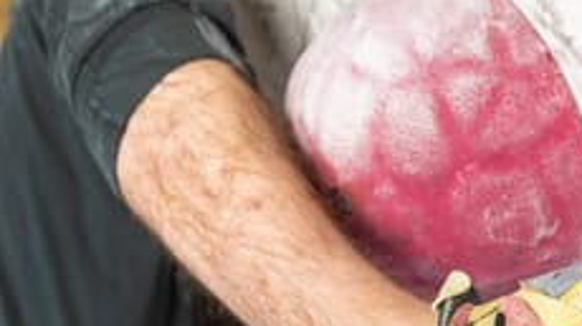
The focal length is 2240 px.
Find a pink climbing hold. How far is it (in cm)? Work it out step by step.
Location: (446, 132)
Edges: (358, 1), (540, 271)
Span in the image = sqrt((540 - 358)**2 + (271 - 1)**2) = 326 px
Real span ~ 18.0 cm
Depth = focal length * real span / span in the image = 2240 * 18.0 / 326 = 123.7 cm
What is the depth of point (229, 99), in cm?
121.8
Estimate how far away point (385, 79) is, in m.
1.26
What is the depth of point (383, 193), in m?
1.26
